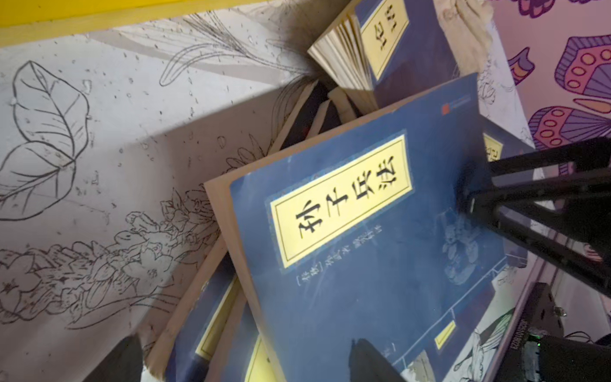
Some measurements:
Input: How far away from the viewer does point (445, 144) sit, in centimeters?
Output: Its depth is about 19.9 cm.
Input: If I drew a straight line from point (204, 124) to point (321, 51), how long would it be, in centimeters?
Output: roughly 8.3 cm
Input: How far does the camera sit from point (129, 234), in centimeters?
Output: About 12.3 cm.
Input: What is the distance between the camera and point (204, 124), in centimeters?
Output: It's roughly 15.6 cm from the lens.
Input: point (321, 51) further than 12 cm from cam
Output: yes
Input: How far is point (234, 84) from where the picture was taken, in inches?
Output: Roughly 6.8 in from the viewpoint.
